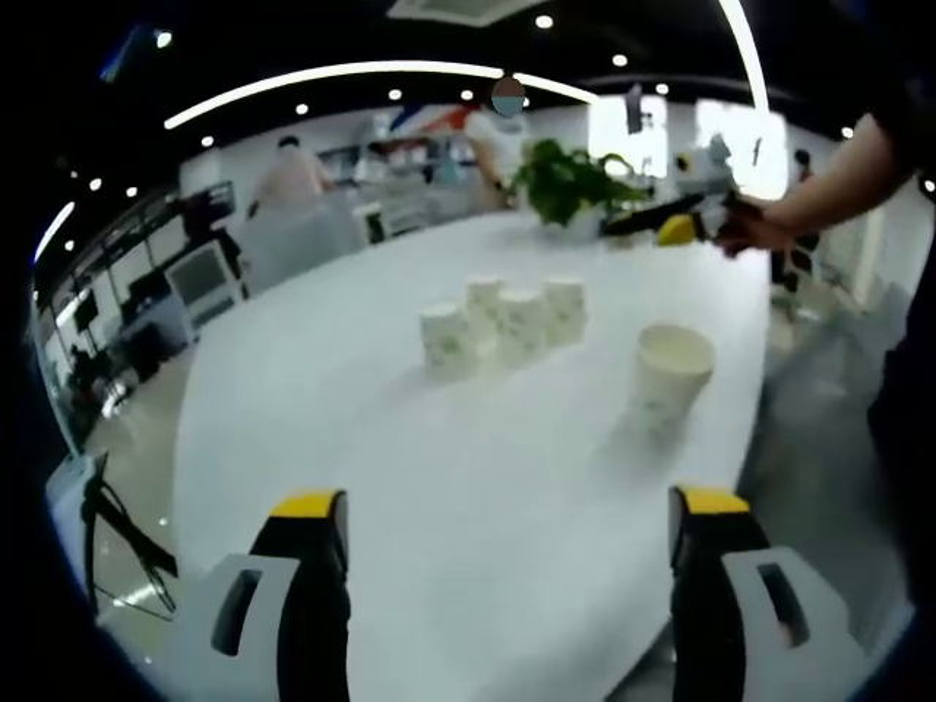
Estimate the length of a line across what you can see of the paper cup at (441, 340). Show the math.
Physical span ~ 5.6 cm
Endpoints: (422, 343), (472, 337)
Span in pixels = sqrt((472 - 422)**2 + (343 - 337)**2) = 50 px
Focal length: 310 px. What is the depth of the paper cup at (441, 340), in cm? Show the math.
Depth = focal length * physical span / span in pixels = 310 * 5.6 / 50 = 34.7 cm
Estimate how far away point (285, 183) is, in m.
1.514
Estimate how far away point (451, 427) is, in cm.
30.6
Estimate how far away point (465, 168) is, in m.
4.883
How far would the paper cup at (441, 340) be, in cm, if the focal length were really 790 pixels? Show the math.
Depth = focal length * physical span / span in pixels = 790 * 5.6 / 50 = 88.5 cm
